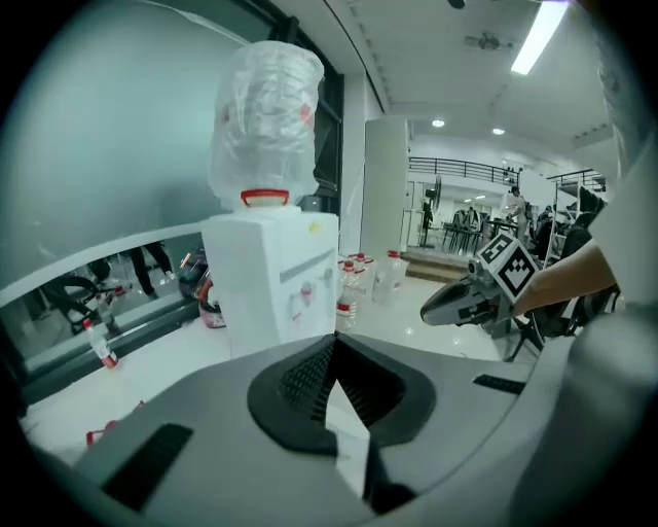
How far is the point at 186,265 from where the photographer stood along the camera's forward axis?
2.339ft

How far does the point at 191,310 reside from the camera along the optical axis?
1.970 feet

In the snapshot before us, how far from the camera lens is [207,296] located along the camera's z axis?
1.683 ft

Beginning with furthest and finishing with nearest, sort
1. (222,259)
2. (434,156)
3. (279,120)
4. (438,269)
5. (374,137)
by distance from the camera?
(434,156)
(438,269)
(374,137)
(222,259)
(279,120)

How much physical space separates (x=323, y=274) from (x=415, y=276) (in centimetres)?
205.4

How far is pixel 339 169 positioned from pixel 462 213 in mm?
2784

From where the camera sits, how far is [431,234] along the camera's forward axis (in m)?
3.26

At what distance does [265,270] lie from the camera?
0.27m

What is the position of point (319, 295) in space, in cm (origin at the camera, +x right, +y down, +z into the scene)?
(-3.6, 10.7, 46.8)

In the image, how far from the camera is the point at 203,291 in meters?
0.51

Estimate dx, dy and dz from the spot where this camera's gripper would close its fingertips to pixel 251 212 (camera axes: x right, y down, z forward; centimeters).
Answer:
(-18.6, -16.2, 20.7)

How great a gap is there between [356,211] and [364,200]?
147 mm

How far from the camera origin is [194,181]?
0.55m

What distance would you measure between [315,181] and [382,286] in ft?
4.04

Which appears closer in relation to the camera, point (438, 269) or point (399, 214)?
point (399, 214)

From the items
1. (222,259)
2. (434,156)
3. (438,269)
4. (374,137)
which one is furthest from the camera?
(434,156)

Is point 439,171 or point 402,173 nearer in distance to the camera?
point 402,173

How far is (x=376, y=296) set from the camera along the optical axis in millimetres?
1488

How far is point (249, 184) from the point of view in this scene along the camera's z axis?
0.30 metres

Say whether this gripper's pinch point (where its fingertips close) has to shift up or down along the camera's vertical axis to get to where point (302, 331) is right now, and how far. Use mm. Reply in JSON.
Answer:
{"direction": "down", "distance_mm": 153}

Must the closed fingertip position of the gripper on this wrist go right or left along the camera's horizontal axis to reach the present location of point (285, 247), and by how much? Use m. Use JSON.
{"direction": "left", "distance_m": 0.096}

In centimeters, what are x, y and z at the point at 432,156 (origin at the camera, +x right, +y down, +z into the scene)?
(460.7, -473.0, 553.9)

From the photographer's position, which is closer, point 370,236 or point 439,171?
point 370,236

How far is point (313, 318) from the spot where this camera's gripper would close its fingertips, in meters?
0.38

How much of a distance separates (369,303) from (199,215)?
1487 mm

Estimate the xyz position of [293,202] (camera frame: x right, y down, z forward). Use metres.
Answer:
(-0.100, -0.158, 0.396)

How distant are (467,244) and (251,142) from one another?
12.465 ft
